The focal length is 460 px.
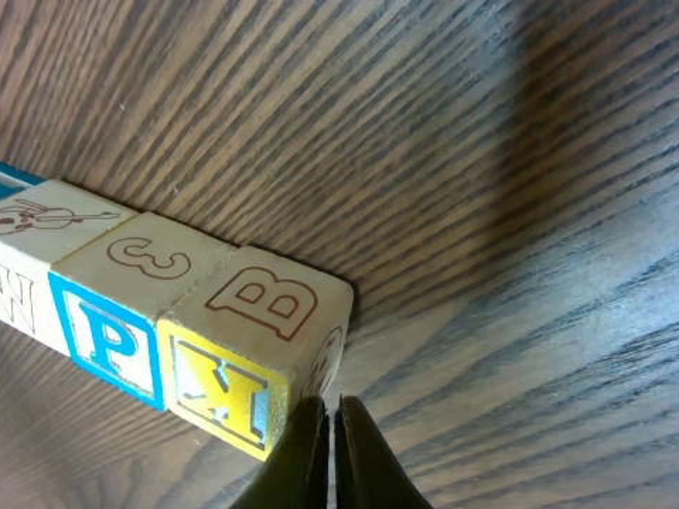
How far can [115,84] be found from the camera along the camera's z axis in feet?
0.340

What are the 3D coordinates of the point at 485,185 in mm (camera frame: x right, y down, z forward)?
(27, -12, 84)

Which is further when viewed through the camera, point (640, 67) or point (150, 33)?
point (150, 33)

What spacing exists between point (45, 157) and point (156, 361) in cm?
7.2

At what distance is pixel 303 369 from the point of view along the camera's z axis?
8.8 cm

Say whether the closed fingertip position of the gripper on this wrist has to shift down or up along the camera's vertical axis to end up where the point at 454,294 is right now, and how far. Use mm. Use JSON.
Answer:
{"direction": "up", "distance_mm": 26}

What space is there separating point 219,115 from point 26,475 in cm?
29.3

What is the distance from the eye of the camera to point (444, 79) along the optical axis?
0.254 ft

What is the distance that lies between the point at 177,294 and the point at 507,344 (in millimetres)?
71

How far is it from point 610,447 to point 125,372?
0.109 m

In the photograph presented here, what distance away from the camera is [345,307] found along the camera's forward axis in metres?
0.103

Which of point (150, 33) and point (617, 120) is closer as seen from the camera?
point (617, 120)

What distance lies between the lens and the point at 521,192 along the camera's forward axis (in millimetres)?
82

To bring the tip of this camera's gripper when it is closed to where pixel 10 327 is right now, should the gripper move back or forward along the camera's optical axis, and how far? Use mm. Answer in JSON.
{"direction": "forward", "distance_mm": 89}

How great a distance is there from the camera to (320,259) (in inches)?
4.17

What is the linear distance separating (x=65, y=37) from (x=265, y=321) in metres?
0.080

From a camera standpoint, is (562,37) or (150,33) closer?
(562,37)

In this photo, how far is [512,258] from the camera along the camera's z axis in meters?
0.089

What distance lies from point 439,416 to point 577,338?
0.041 metres

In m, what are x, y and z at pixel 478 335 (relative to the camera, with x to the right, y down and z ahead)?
(0.030, 0.018, 0.100)

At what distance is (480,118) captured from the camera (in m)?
0.078

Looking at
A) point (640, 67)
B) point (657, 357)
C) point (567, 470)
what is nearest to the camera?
point (640, 67)

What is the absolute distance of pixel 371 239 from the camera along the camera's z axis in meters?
0.098

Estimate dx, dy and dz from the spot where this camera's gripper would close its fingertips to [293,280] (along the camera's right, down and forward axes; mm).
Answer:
(-8, -29, 8)

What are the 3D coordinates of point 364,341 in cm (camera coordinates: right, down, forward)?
(0.6, 2.1, 11.3)

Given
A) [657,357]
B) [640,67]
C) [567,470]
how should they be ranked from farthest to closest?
[567,470], [657,357], [640,67]

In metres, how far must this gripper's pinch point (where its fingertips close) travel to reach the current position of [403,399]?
0.030
